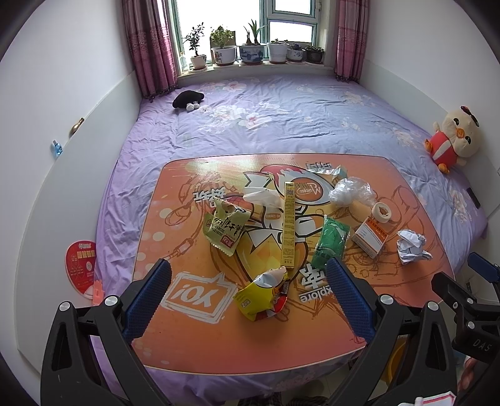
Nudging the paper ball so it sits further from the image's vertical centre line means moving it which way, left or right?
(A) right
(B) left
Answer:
A
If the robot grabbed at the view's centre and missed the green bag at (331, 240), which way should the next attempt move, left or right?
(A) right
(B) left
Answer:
A
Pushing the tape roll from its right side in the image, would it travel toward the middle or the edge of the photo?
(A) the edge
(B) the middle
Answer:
B
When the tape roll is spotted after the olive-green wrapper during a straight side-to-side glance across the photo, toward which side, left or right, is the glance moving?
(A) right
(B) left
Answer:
A
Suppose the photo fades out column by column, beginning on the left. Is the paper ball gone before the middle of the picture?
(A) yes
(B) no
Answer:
B
